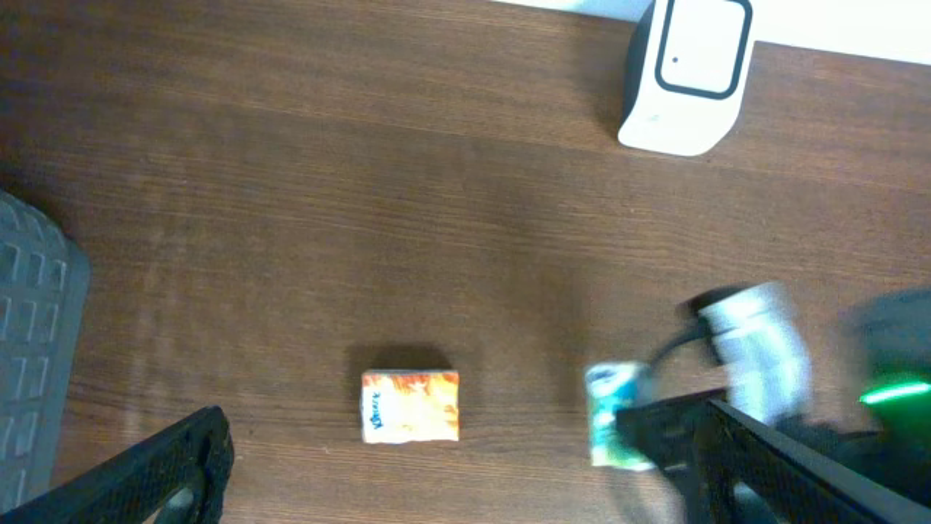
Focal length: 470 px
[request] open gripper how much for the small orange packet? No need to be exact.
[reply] 3 in
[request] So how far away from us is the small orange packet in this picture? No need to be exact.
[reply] 14 in
